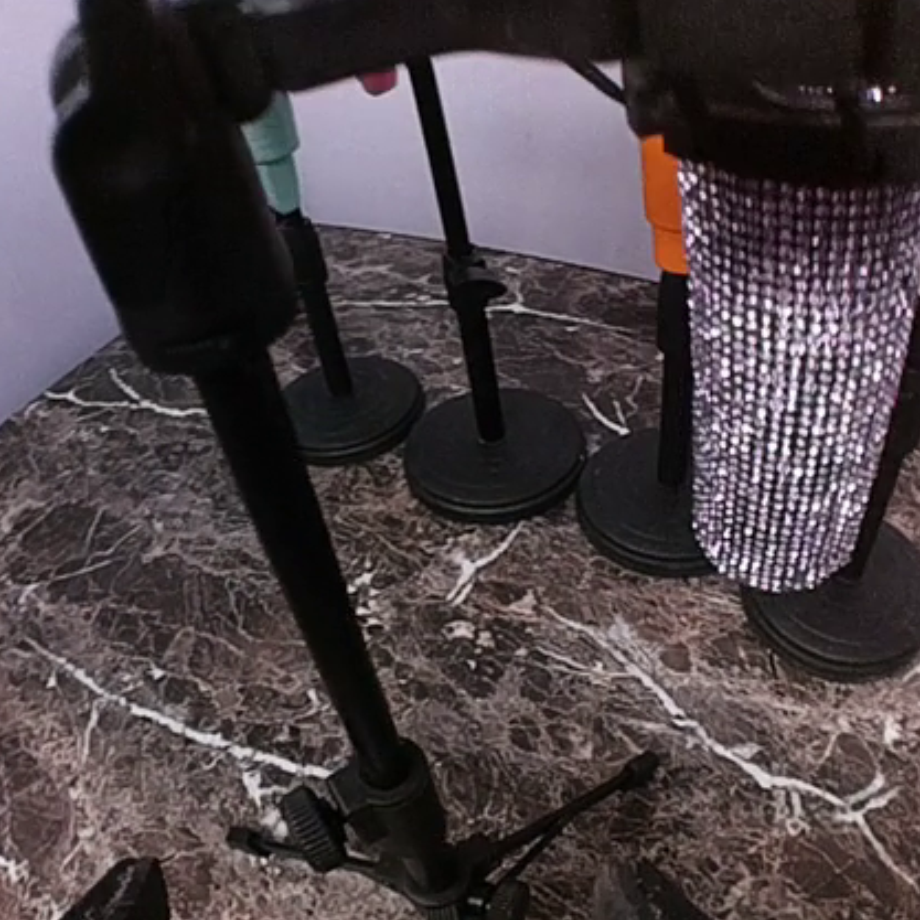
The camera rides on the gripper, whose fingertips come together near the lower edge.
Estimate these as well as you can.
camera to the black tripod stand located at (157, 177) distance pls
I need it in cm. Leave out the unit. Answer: 6.5
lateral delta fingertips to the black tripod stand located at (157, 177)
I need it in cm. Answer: left by 2.1
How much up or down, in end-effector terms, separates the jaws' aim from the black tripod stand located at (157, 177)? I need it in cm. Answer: up by 8.8
